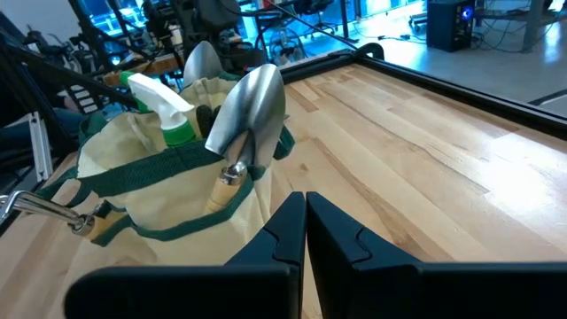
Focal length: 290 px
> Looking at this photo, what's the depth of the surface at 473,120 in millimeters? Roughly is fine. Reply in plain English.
The camera is separated from the surface at 473,120 by 403 millimetres.
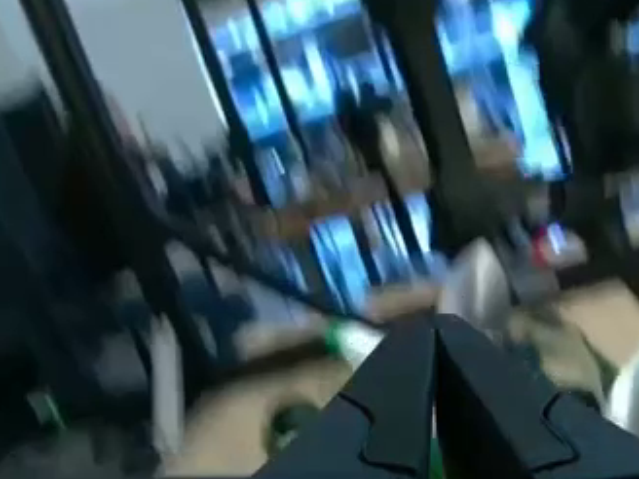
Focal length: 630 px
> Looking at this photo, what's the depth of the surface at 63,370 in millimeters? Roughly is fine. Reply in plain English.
The camera is separated from the surface at 63,370 by 881 millimetres.
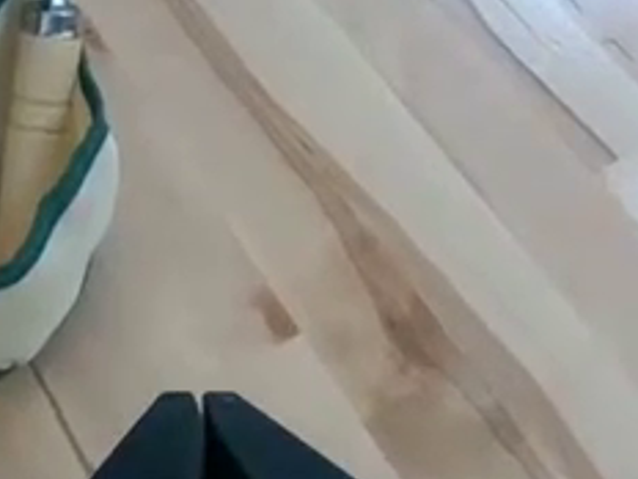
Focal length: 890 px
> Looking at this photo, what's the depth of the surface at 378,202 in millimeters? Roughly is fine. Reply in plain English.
The camera is separated from the surface at 378,202 by 348 millimetres.
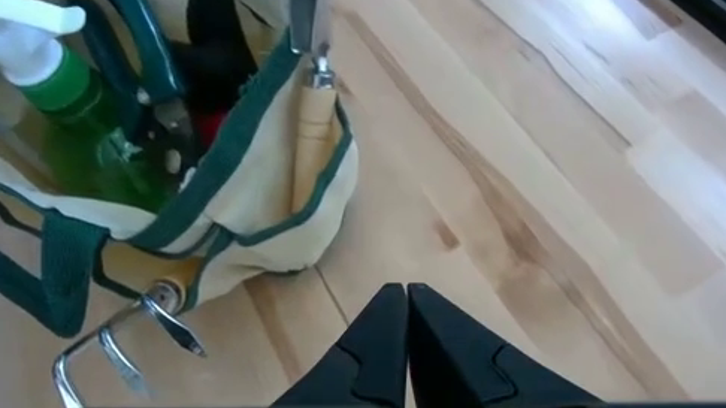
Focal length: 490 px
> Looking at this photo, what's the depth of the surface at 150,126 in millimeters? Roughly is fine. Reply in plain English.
The camera is separated from the surface at 150,126 by 233 millimetres.
